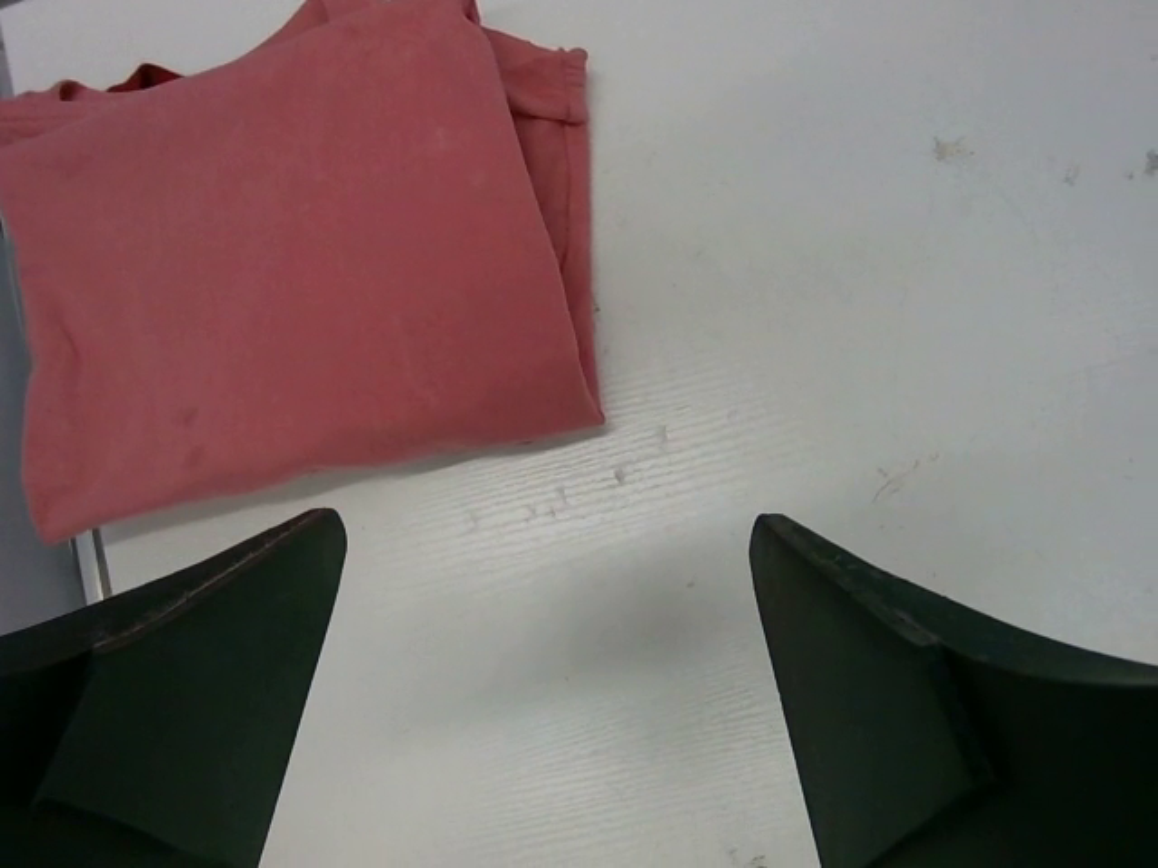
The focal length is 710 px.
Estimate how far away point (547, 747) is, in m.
0.340
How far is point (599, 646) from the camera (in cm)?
34.3
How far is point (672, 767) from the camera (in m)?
0.333
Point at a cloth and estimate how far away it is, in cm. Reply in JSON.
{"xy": [303, 257], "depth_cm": 31.9}
